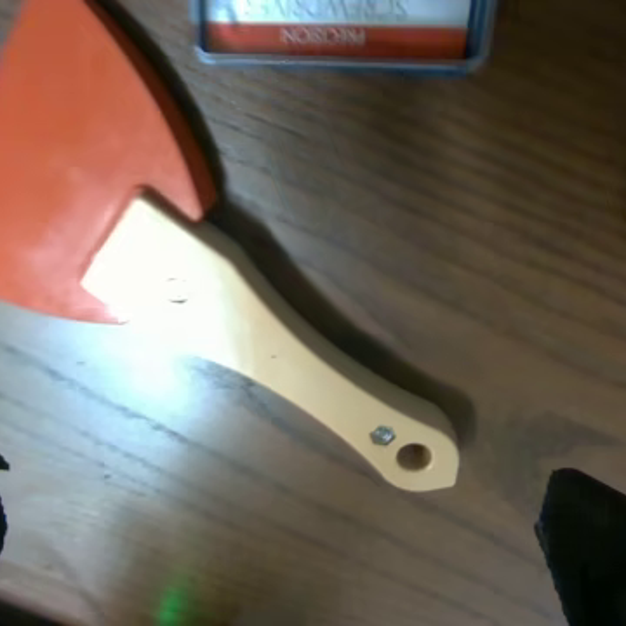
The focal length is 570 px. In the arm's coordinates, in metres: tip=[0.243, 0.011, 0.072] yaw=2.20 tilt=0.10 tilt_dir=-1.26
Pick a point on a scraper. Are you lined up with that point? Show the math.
Scraper: pixel (65, 228)
Spot straight below the gripper: (291, 333)
Offset right in the picture ≈ -0.068 m
Offset up in the picture ≈ 0.026 m
Picture right, in the arm's axes = (cos(yaw), sin(yaw)) = (cos(2.20), sin(2.20)) = (-0.589, 0.808)
Picture up, in the arm's axes = (-sin(yaw), cos(yaw)) = (-0.808, -0.589)
Move = offset right × picture right + offset up × picture up = -0.068 × (-0.589, 0.808) + 0.026 × (-0.808, -0.589) = (0.019, -0.070) m
Goal = tip + move = (0.243, 0.011) + (0.019, -0.070) = (0.262, -0.059) m
Length of the move = √(0.019² + (-0.070)²) = 0.073 m
Lined up (within 0.02 m)? 0.073 ≥ 0.02, so no
